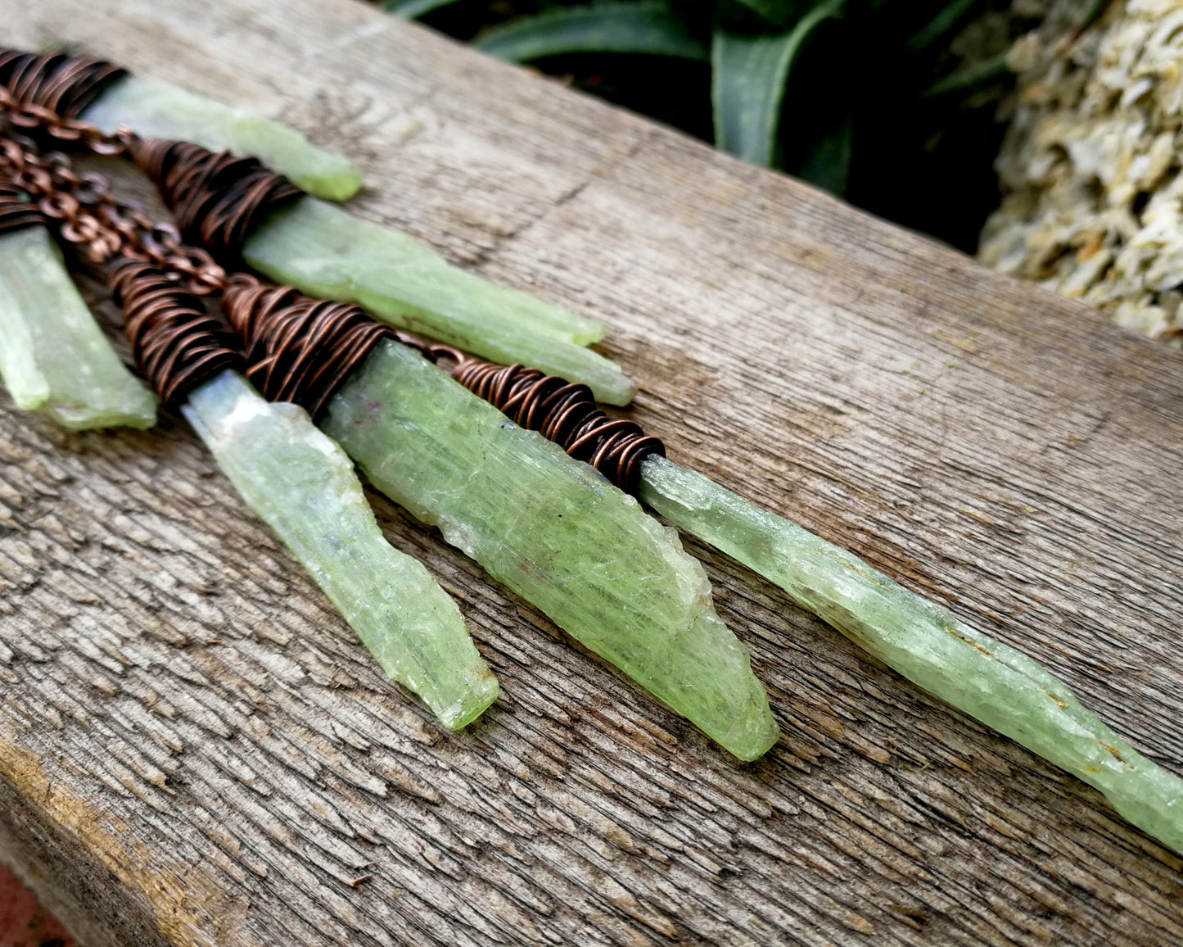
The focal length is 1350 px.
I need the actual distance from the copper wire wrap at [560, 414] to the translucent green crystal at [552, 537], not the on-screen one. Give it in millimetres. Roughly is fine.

11

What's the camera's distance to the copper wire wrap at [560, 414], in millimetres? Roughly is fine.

109

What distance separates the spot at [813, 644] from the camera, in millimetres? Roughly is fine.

104

